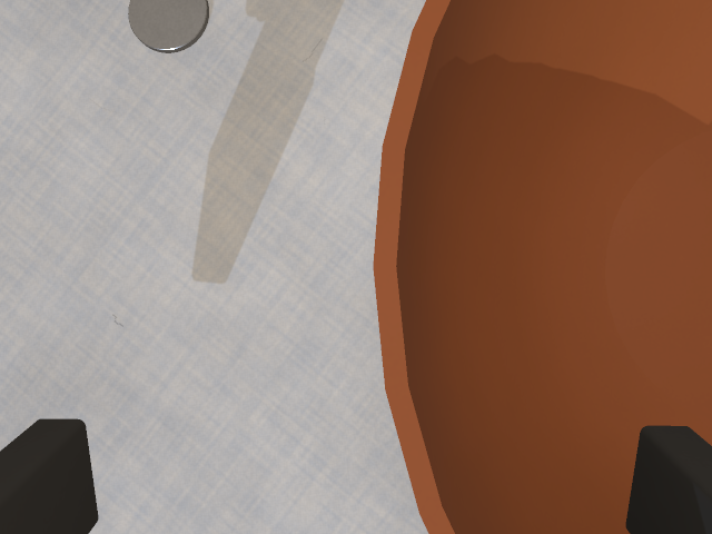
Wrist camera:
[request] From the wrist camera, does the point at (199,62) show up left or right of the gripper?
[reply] Relative to the end effector, the point at (199,62) falls on the left.
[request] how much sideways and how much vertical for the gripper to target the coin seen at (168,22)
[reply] The in-plane displacement between the gripper axis and the coin seen at (168,22) amounts to 5.2cm left and 9.5cm up.
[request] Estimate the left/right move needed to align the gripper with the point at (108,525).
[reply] Measured left/right from the fingertips, the point at (108,525) sits 6.5cm left.
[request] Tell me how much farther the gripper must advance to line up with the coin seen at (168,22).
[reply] In the pointing direction, the distance still to close between the jaws and the coin seen at (168,22) is 5.8cm.
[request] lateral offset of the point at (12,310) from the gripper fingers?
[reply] The lateral move that lines the hand up with the point at (12,310) is 9.4cm left.
